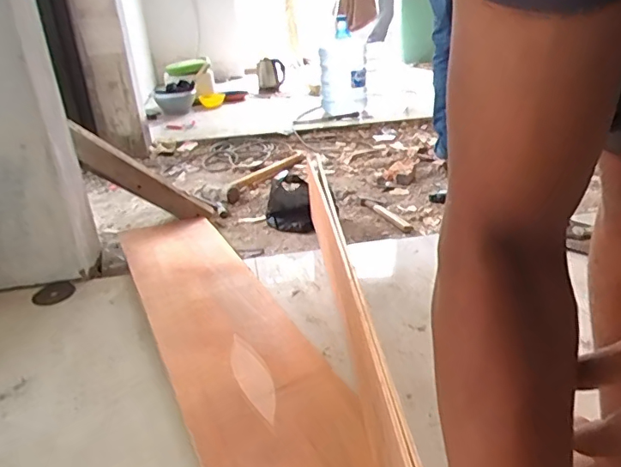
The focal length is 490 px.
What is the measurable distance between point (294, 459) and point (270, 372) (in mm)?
190

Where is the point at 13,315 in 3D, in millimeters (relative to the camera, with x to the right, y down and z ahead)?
(-617, 170, 1024)

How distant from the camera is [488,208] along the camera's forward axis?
259mm

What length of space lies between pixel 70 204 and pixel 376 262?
773 millimetres

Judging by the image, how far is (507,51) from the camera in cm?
22.8

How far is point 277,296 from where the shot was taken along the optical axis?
104.1 centimetres

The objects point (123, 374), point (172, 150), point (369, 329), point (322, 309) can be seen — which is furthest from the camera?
point (172, 150)

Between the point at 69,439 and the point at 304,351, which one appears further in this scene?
the point at 304,351

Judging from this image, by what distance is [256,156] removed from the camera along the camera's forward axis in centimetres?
214.7

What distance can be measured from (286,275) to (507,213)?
2.933 feet

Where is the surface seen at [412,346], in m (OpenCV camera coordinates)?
(0.180, 0.200, 0.873)

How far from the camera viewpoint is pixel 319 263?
1184 millimetres

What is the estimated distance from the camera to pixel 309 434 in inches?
27.74

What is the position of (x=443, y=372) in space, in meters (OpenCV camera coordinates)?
(0.080, 0.083, 0.297)

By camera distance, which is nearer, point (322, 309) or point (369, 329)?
point (369, 329)

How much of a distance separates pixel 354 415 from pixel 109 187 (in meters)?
1.437

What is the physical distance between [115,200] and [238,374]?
1.190 m

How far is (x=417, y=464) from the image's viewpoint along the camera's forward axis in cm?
43.8

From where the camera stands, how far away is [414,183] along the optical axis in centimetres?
169.4

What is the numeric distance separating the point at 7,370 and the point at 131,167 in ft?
2.125

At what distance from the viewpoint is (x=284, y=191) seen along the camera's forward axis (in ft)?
4.682

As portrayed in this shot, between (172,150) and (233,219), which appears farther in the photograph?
(172,150)

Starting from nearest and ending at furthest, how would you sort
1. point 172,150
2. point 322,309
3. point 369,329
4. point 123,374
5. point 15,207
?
point 369,329
point 123,374
point 322,309
point 15,207
point 172,150
